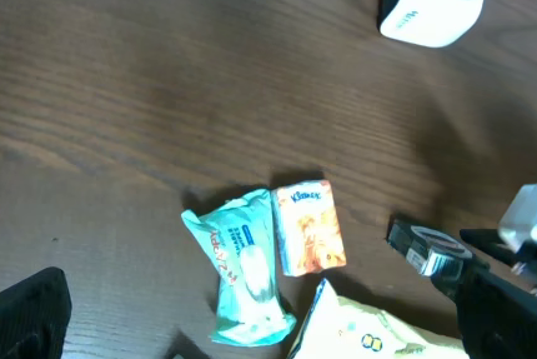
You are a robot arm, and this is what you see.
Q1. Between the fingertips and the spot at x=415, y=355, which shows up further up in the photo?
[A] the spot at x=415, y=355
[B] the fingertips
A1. [B]

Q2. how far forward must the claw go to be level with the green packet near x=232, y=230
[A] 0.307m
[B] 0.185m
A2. [B]

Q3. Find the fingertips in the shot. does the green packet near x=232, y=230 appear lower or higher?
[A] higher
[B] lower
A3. [A]

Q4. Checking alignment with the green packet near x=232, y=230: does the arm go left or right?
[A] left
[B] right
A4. [A]

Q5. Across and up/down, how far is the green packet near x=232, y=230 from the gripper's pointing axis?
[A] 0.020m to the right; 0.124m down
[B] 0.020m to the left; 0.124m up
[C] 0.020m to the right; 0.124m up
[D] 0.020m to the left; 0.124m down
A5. [D]

